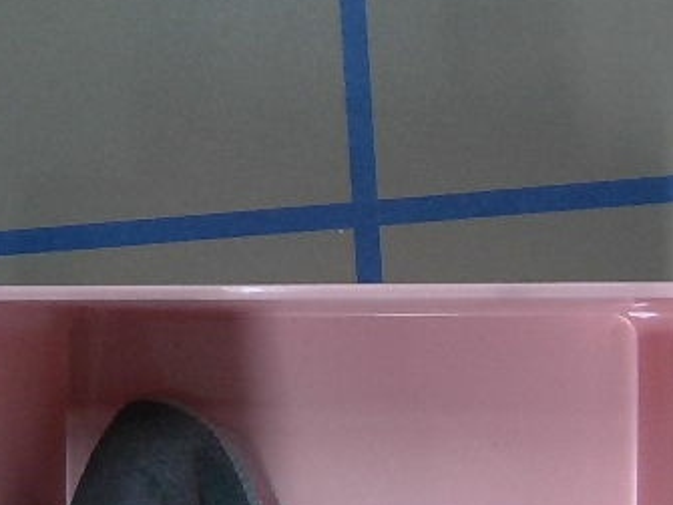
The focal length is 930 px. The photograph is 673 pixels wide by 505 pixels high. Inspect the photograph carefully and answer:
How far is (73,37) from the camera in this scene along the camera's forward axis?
1.223 feet

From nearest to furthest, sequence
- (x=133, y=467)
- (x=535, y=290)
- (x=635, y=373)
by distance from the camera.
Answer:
(x=535, y=290) → (x=133, y=467) → (x=635, y=373)

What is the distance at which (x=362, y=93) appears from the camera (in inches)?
14.52

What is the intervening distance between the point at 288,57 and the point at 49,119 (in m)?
0.100

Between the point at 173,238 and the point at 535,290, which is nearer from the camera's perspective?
the point at 535,290

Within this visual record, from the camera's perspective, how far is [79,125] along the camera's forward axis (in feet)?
1.220

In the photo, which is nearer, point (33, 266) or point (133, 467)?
point (133, 467)

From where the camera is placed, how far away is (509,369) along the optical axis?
36.1 cm

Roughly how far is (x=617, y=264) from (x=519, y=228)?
0.039 meters

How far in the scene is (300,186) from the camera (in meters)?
0.369

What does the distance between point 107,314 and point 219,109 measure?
0.093 m

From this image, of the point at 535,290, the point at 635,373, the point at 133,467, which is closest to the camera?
the point at 535,290

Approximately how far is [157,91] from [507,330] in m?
0.167

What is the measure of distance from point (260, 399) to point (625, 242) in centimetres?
15.3

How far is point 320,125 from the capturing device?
36.9 cm

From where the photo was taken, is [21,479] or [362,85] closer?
[21,479]

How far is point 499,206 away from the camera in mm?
366

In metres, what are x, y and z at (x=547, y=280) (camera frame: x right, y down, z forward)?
(0.081, 0.011, 0.365)

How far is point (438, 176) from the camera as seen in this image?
1.204 feet

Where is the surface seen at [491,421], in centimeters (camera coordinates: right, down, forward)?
(6.0, 6.5, 36.1)

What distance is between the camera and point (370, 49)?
0.369 m

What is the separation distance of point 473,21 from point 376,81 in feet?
0.141

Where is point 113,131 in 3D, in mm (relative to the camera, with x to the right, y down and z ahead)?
(-90, -49, 371)
